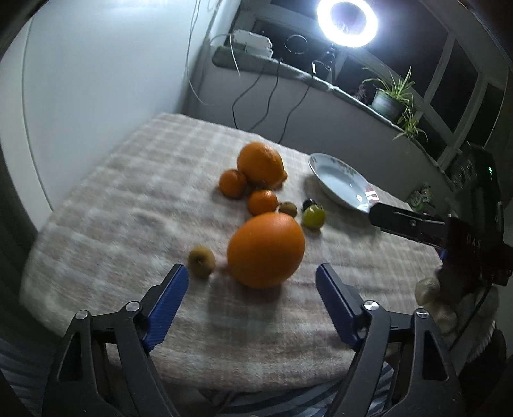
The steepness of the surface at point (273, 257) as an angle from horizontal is 45°.
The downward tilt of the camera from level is 40°.
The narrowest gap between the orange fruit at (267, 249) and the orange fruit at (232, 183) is 86 millimetres.
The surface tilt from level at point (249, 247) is 47°.
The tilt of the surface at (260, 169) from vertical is 18°.
